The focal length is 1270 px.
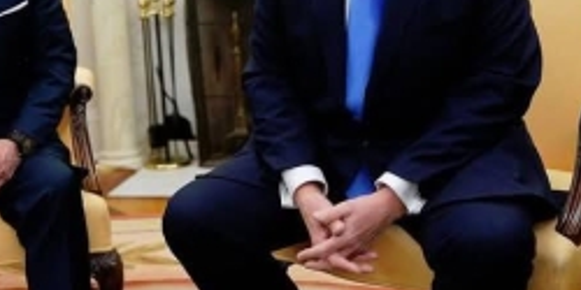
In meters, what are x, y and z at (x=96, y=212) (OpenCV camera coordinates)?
(-0.43, 0.15, 2.80)

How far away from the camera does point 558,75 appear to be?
9.25ft

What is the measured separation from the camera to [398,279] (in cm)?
242

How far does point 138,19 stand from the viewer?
5258 mm

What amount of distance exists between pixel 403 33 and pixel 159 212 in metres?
2.21

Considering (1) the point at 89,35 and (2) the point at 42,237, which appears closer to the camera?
(2) the point at 42,237

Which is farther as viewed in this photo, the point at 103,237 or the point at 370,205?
the point at 103,237

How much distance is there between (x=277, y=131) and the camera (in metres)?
2.53

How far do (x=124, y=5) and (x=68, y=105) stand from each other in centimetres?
217

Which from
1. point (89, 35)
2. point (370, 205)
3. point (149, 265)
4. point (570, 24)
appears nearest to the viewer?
point (370, 205)

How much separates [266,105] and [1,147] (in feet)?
1.97

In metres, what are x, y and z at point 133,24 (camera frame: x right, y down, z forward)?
(-0.66, -0.51, 5.26)

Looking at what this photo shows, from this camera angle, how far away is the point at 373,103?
2.50 m

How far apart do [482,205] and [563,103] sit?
0.60 metres

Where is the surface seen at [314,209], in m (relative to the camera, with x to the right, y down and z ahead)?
(0.04, 0.12, 2.38)

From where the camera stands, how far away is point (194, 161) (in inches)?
207

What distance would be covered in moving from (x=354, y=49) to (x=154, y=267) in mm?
1511

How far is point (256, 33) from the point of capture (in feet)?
8.71

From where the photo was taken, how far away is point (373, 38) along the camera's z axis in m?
2.52

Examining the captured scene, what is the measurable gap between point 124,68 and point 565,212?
3.04 metres

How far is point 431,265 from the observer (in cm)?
232

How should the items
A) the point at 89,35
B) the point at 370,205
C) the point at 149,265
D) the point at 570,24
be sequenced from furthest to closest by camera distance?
the point at 89,35 → the point at 149,265 → the point at 570,24 → the point at 370,205

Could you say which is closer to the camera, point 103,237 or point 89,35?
point 103,237
